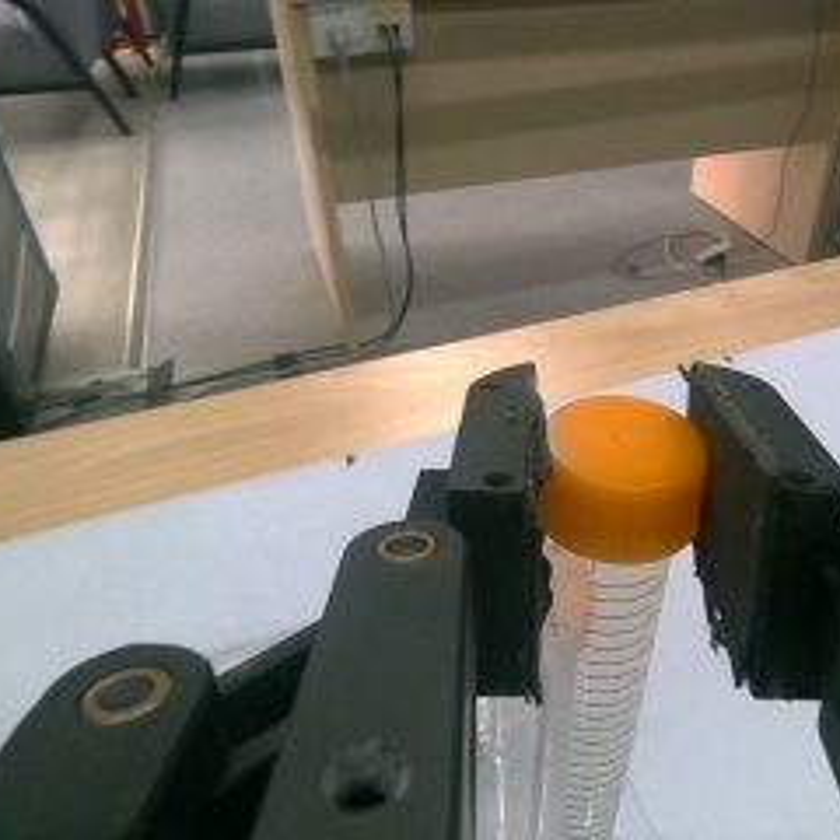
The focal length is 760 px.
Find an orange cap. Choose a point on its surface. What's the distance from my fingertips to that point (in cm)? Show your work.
Where the fingertips would meet: pixel (601, 433), depth ≈ 11.2 cm
Orange cap: pixel (624, 484), depth ≈ 9.2 cm
Ahead = object depth - fingertip depth = 9.2 - 11.2 = -2.0 cm
Right of the fingertips ≈ 0.1 cm
Down from the fingertips ≈ 0.6 cm
Distance = sqrt(ahead^2 + right^2 + down^2) = sqrt((-2.0)^2 + 0.1^2 + 0.6^2) = 2.1 cm
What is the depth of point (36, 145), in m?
2.796
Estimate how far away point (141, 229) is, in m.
2.181
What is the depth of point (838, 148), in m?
1.689
